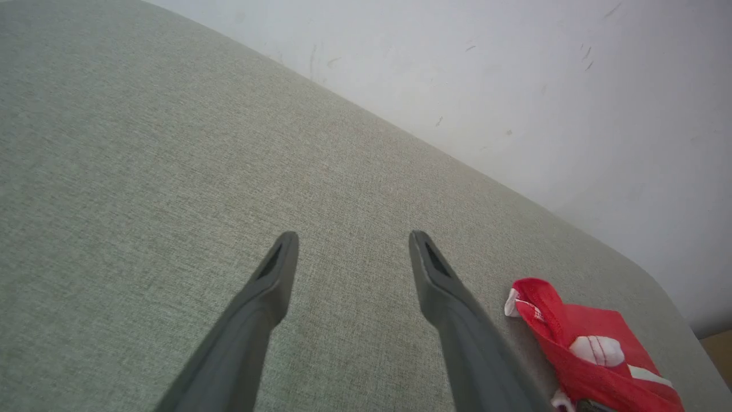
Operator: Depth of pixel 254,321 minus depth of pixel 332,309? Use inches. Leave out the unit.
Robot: -4.2
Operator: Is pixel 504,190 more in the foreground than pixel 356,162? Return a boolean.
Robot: false
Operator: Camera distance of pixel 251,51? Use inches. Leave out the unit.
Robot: 15.3
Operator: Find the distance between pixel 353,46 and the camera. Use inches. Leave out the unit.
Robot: 19.3
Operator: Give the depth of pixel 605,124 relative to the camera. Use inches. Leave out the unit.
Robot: 19.2
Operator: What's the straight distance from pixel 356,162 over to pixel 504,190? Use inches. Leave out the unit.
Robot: 8.8
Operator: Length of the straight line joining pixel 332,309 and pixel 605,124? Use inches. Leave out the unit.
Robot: 22.9
